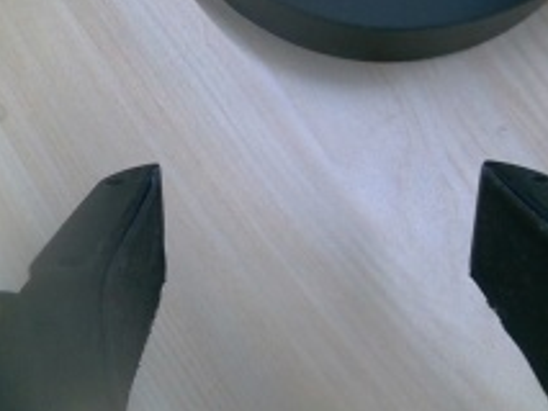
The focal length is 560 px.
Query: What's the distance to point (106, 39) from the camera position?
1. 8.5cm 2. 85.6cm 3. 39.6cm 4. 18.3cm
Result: 4.
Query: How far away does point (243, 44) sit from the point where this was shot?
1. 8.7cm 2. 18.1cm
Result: 2.
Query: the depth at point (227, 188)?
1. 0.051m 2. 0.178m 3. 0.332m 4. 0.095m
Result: 2.
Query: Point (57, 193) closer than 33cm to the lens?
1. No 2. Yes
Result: 2.
